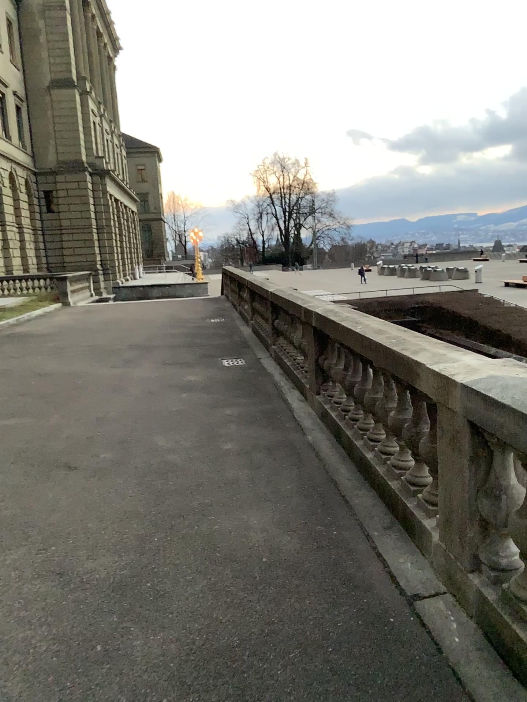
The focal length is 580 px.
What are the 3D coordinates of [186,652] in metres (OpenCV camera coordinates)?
(-0.31, 1.29, 2.43)

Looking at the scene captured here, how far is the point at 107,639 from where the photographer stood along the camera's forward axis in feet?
8.29

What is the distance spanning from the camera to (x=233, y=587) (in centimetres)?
290

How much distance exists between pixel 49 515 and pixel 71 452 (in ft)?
3.81

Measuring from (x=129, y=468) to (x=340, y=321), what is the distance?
1.97 m

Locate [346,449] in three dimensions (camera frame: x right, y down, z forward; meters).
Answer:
(0.67, 0.85, 4.68)

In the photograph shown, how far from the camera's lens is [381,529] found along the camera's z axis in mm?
3404

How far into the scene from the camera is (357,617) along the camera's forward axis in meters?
2.62

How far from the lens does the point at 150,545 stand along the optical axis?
131 inches

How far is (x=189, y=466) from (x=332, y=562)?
1.72 m

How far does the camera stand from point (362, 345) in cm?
391

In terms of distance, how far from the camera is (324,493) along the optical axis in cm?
394

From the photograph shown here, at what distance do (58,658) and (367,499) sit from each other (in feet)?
6.90

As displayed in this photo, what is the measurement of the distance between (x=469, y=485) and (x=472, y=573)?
39 cm

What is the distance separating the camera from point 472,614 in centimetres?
246

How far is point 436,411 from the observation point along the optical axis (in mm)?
2746

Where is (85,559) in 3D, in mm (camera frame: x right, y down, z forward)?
(-968, 1181, 3191)

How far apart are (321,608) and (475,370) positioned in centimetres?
130
